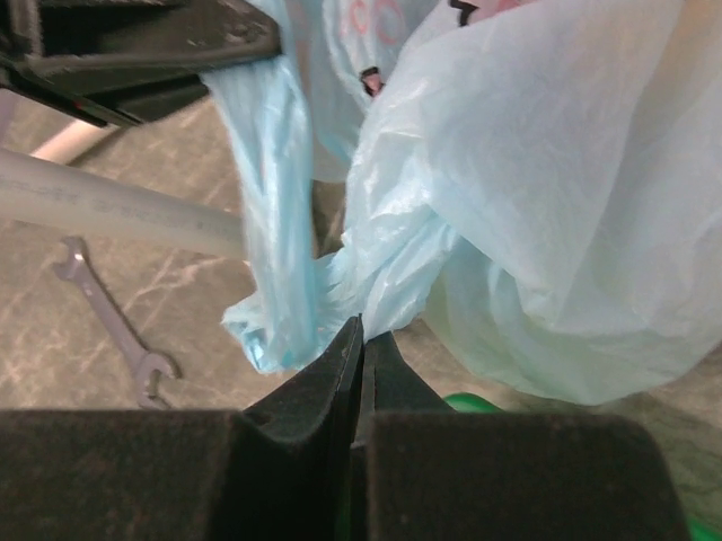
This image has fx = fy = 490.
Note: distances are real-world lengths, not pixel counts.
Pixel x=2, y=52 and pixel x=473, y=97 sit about 158mm from each other.
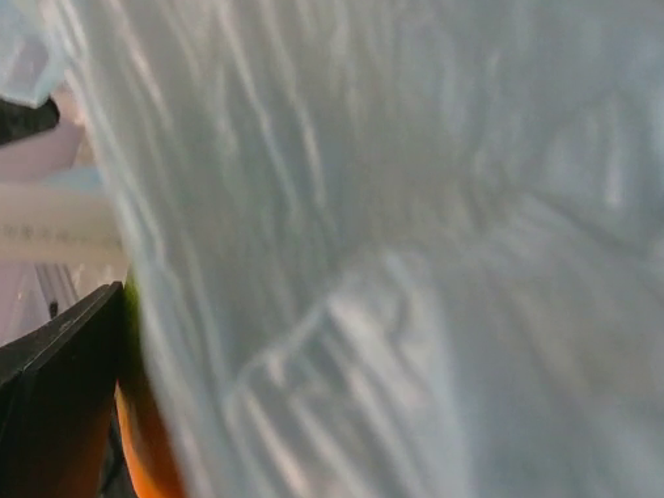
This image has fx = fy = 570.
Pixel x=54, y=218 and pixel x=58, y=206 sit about 4mm from each other.
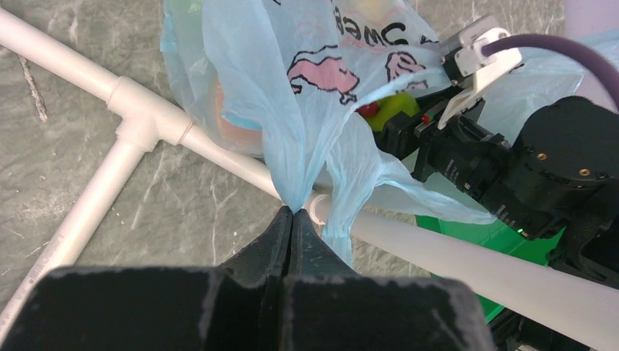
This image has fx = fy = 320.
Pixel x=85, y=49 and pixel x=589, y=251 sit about 434mm from each other.
